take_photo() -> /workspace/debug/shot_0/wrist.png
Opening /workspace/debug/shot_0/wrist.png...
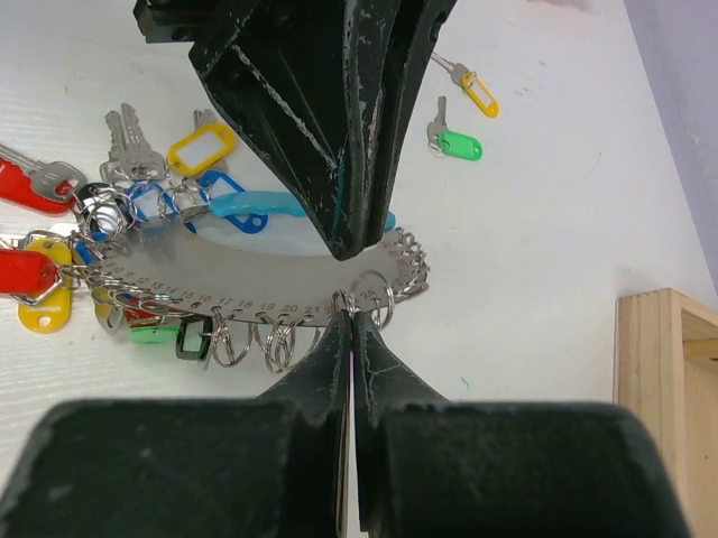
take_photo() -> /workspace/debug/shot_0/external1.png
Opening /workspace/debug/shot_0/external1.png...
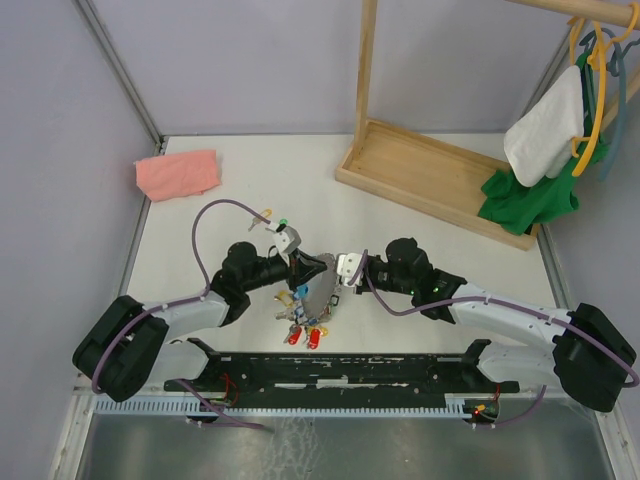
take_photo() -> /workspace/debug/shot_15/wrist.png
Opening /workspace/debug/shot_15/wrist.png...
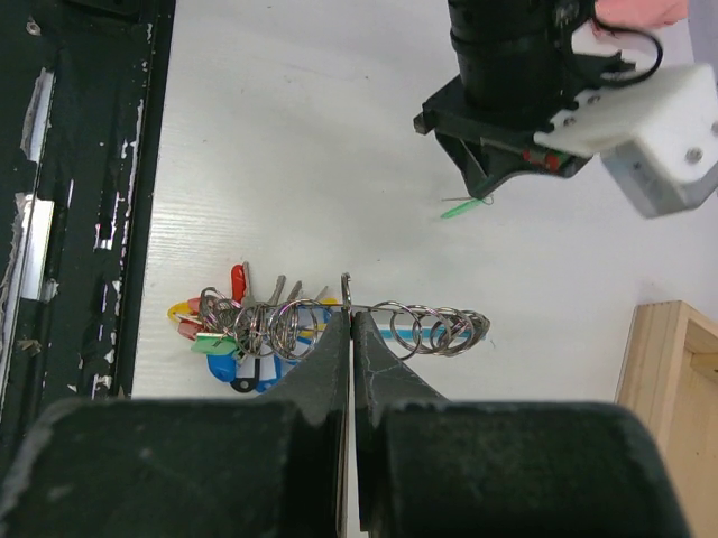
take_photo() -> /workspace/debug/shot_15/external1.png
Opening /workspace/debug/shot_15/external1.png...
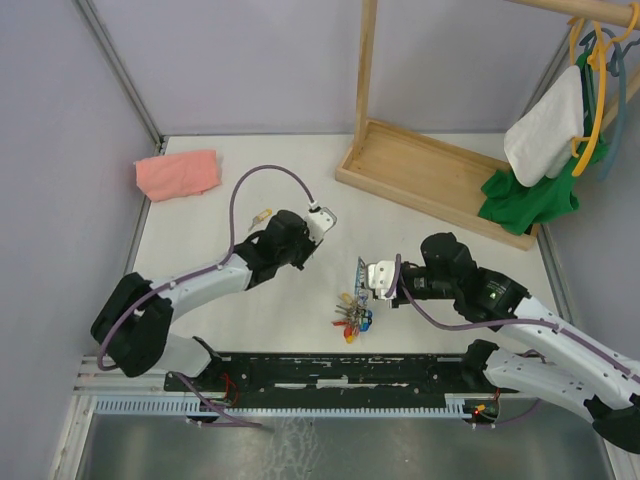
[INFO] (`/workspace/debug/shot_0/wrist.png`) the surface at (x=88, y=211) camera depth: 9 inches
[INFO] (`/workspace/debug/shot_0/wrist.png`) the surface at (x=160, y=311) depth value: 8 inches
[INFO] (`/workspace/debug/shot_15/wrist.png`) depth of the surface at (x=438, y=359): 15 inches
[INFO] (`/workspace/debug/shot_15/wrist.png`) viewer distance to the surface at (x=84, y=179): 12 inches
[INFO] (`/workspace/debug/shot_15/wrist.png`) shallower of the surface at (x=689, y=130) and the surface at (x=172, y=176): The surface at (x=689, y=130)
